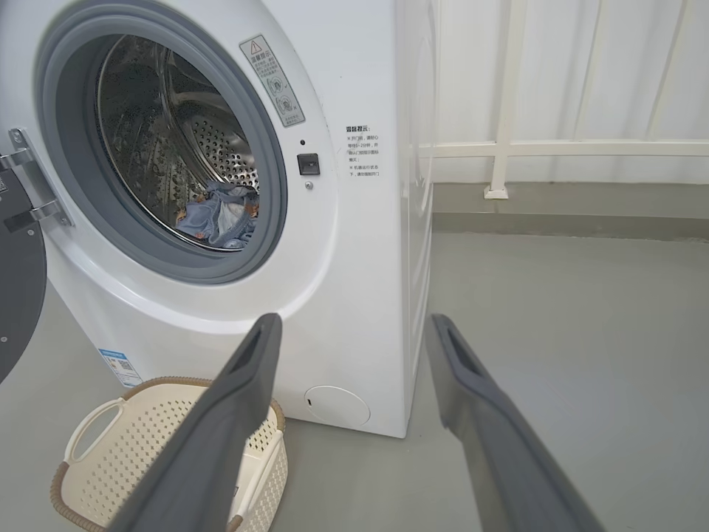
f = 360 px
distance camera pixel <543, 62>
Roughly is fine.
~94 centimeters.
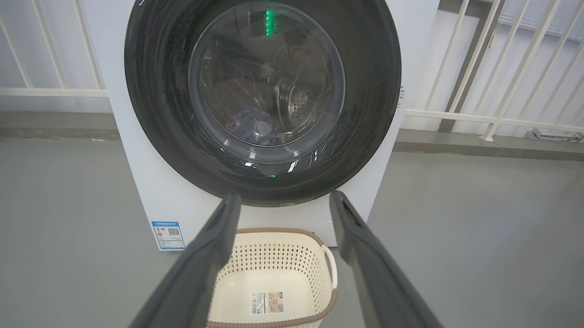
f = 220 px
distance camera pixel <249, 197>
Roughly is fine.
~47 centimeters.
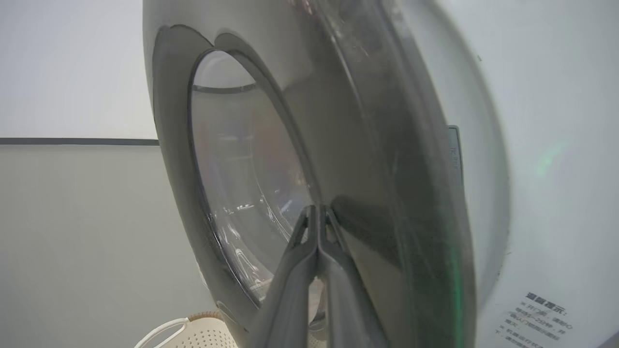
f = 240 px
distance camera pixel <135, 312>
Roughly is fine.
~56 centimeters.
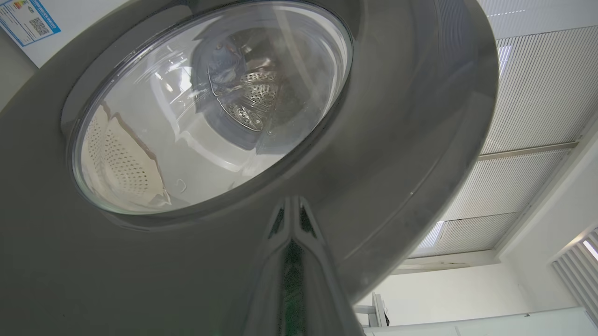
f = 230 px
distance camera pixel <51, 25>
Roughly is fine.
~37 centimeters.
